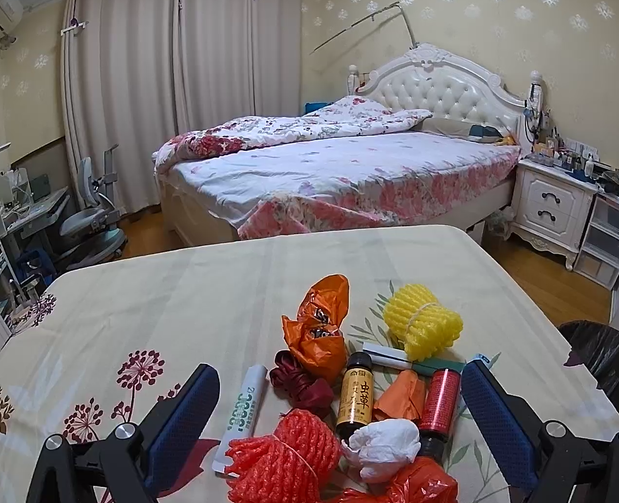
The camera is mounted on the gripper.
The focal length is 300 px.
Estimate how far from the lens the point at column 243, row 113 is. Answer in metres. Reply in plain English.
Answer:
The distance between the lens and the point at column 243, row 113 is 2.81 metres.
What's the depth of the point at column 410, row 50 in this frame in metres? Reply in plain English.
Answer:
Seen from the camera, the point at column 410, row 50 lies at a depth of 2.07 metres.
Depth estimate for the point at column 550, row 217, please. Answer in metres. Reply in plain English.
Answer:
The point at column 550, row 217 appears at a camera distance of 1.36 metres.
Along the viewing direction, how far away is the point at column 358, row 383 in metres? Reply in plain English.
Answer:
The camera is separated from the point at column 358, row 383 by 0.20 metres.
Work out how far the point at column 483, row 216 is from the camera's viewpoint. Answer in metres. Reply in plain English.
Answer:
The point at column 483, row 216 lies at roughly 1.39 metres from the camera.
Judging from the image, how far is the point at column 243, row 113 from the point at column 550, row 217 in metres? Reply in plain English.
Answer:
The real-world distance between the point at column 243, row 113 and the point at column 550, row 217 is approximately 2.83 metres.
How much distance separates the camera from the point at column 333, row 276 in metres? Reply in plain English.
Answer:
Seen from the camera, the point at column 333, row 276 lies at a depth of 0.26 metres.
